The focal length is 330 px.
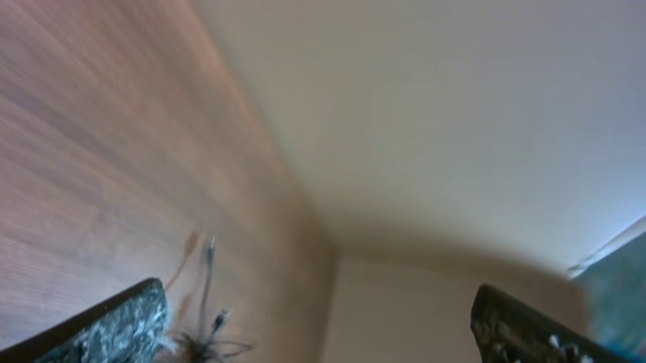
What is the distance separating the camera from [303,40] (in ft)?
1.461

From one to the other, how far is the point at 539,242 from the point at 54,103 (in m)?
0.934

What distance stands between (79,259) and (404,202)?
1.983 feet

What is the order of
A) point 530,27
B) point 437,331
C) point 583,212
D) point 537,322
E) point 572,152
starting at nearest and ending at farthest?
point 537,322 → point 530,27 → point 572,152 → point 583,212 → point 437,331

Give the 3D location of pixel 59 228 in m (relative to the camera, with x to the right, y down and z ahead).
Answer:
(-0.243, 0.042, 0.298)

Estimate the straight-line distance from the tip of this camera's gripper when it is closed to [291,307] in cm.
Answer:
81.8

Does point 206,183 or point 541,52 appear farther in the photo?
point 206,183

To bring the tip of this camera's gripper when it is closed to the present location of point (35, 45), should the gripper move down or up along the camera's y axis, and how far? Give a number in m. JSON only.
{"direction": "up", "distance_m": 0.150}

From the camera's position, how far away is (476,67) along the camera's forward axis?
1.392ft

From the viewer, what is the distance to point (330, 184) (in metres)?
0.744

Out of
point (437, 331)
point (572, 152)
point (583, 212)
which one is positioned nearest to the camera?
point (572, 152)

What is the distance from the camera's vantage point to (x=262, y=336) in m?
0.700

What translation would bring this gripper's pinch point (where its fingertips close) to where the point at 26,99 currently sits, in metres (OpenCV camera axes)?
(-0.247, -0.103, 0.176)

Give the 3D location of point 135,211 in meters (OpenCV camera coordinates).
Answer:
(-0.219, 0.034, 0.379)

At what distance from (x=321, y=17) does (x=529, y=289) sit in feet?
3.423

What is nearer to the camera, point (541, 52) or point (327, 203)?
point (541, 52)

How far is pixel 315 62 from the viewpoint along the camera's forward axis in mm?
470

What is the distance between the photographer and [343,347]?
42.12 inches

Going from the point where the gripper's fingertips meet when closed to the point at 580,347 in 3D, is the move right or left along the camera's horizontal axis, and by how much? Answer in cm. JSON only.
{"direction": "right", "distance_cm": 4.9}

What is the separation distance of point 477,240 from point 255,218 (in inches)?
22.42

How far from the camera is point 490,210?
0.707 m

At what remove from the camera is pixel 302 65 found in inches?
18.92

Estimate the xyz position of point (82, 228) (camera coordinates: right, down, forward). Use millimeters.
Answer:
(-237, 45, 319)

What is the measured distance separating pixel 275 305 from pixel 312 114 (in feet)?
1.494

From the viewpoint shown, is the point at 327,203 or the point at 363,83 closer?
the point at 363,83

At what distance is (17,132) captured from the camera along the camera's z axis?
0.265 meters

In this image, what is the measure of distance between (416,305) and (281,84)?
0.887 meters
